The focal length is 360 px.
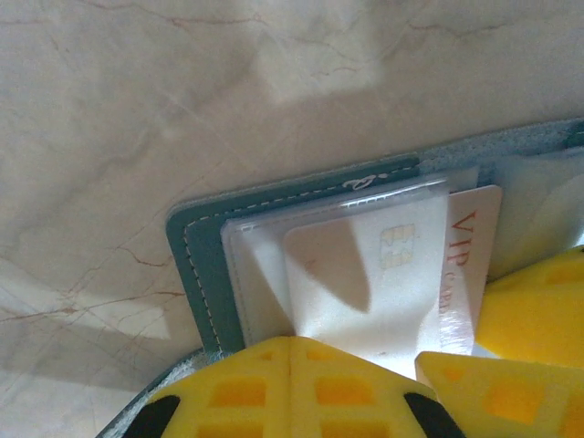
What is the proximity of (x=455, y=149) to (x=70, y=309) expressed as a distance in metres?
0.10

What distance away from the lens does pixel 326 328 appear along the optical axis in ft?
0.30

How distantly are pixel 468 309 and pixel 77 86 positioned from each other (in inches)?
4.21

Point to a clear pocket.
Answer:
[260,242]

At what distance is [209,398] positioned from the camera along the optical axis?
0.211 ft

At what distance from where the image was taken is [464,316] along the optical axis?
0.10m

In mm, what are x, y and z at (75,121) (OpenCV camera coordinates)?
(-37, -17, 63)

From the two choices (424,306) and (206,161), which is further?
(424,306)

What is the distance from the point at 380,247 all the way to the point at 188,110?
0.05 metres

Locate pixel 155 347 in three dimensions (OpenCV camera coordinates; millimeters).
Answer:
(-33, 32, 89)

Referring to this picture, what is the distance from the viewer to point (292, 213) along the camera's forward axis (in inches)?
3.01

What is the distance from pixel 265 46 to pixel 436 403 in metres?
0.07

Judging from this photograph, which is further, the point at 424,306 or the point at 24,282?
the point at 424,306

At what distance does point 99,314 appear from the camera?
0.08 metres

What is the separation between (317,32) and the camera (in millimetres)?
67

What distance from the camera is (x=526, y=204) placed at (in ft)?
0.30

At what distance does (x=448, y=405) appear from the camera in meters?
0.07
